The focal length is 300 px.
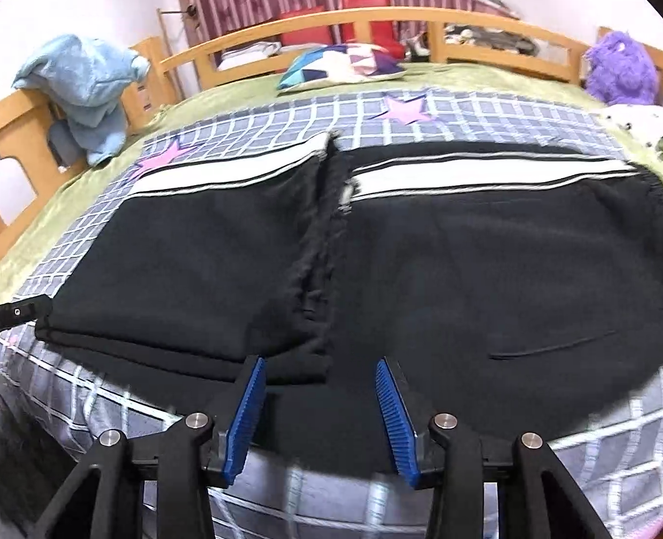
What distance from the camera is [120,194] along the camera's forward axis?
0.427 meters

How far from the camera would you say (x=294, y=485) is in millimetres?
119

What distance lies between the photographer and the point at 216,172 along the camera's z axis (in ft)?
0.932

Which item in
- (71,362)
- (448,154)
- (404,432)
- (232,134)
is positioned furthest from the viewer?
(232,134)

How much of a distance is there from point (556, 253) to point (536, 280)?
0.037 meters

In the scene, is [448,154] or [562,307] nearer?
[562,307]

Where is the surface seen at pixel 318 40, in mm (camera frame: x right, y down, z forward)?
(-79, -1692, 1751)

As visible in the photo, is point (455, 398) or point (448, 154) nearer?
point (455, 398)

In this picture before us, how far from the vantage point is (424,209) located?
231 mm

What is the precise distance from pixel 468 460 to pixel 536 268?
0.158 meters

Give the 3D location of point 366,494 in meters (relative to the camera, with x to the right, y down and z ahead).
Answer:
(0.018, 0.107, 0.114)

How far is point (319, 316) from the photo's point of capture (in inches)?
6.93

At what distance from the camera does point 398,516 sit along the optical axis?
0.106 meters

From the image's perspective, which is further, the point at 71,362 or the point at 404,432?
the point at 71,362

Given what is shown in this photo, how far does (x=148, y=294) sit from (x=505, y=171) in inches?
12.88

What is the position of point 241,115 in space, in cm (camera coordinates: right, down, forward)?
(-18.2, -32.2, 54.8)

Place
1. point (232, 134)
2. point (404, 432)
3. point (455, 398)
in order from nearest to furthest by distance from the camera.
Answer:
point (404, 432), point (455, 398), point (232, 134)

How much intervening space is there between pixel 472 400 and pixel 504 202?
173 millimetres

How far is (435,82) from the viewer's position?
2.258 ft

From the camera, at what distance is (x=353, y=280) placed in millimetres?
192

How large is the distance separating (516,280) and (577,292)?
47 mm

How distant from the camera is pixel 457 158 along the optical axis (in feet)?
0.858

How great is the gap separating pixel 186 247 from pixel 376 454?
210mm
